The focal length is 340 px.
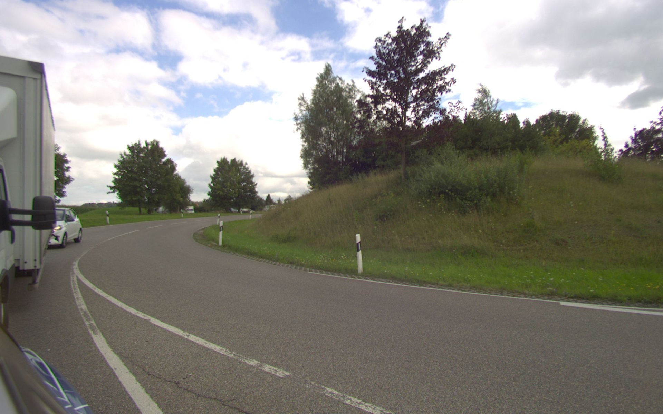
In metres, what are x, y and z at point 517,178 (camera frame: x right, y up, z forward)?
(7.69, 1.05, 13.83)

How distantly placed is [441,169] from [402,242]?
4370mm

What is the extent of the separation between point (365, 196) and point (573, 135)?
32686 millimetres

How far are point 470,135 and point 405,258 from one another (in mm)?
16590

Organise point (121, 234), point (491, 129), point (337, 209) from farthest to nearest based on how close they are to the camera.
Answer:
point (491, 129)
point (121, 234)
point (337, 209)

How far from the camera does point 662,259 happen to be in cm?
962

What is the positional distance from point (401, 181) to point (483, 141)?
10.2 meters

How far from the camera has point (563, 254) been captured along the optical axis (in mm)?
10463

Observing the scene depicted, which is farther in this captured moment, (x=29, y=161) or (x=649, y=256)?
(x=649, y=256)

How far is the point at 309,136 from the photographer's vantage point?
26487mm

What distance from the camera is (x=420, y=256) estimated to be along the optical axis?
465 inches

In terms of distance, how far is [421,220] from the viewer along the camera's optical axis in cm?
1373

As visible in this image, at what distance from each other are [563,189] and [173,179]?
169ft

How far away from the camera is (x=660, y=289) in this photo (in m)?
7.26

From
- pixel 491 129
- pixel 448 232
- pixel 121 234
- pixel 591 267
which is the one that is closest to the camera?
pixel 591 267

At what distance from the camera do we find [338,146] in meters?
26.0

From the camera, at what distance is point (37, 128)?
4.90m

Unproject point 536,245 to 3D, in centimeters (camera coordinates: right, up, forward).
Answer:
(677, -123, 1112)

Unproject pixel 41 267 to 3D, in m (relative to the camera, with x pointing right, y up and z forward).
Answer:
(-4.10, -0.86, 4.97)

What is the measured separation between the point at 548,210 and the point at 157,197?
1900 inches

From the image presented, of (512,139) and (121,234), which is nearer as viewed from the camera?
(121,234)

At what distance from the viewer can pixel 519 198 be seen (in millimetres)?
13209
